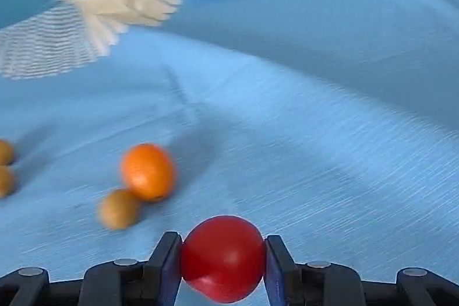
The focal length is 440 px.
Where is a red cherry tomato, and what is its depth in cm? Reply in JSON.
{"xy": [223, 252], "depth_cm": 12.5}
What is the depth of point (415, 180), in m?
0.26
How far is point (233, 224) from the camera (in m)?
0.13
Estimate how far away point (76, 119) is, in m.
0.36
